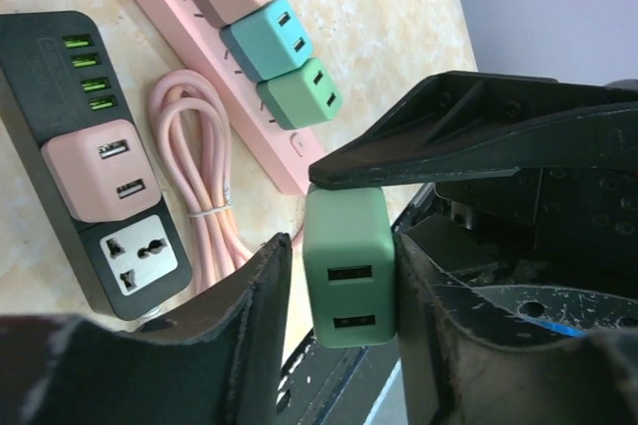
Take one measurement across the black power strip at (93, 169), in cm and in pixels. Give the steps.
Physical size ≈ 15.7 cm
Endpoints: (21, 14), (157, 305)
Size in the image = √((157 - 21)² + (305 - 14)²) = 321 px
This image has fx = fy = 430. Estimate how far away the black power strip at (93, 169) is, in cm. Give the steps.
Distance from the camera = focal length · physical size / size in the image = 430 · 15.7 / 321 = 21.0 cm
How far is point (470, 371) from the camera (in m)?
0.055
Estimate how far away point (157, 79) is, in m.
0.272
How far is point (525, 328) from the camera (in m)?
0.070
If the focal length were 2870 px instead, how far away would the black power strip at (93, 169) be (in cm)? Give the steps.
Distance from the camera = focal length · physical size / size in the image = 2870 · 15.7 / 321 = 140.4 cm
